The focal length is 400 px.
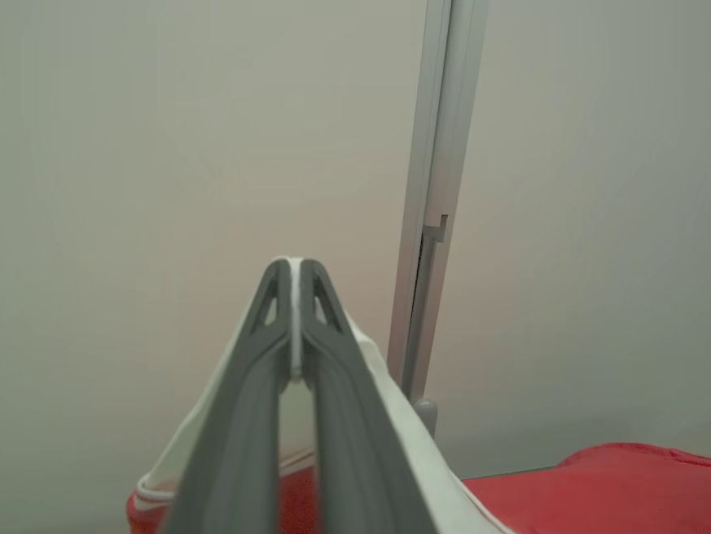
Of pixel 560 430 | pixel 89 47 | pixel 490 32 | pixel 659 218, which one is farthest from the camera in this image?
pixel 560 430

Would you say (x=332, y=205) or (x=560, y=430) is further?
(x=560, y=430)

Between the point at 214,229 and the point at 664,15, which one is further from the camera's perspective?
the point at 664,15

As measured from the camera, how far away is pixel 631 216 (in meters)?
0.588

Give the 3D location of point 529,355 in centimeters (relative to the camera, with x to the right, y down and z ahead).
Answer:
(25.0, 12.8, 61.9)

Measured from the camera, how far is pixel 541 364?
0.634 meters

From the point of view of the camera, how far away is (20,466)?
39.7cm

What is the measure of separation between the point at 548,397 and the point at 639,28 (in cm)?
52.0

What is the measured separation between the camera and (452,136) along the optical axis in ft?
1.491

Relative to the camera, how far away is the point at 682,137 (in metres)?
0.568

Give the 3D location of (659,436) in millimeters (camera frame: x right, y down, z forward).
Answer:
(561, 314, 805)

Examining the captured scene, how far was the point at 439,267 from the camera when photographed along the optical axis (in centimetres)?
50.9

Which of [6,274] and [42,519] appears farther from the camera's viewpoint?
[42,519]

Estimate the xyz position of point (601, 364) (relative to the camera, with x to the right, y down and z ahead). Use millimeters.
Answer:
(385, 153, 680)

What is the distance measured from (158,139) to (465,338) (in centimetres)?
45.1

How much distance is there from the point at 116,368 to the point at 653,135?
71.6 centimetres

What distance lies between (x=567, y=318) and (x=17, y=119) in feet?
2.298

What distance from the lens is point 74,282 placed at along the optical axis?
35.3 cm

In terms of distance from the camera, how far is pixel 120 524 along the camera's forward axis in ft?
1.542

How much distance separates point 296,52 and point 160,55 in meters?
0.123

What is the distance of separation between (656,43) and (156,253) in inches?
24.85

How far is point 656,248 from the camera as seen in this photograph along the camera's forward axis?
627 millimetres

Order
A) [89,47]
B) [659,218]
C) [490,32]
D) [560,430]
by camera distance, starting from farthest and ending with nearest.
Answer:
[560,430] > [659,218] > [490,32] > [89,47]
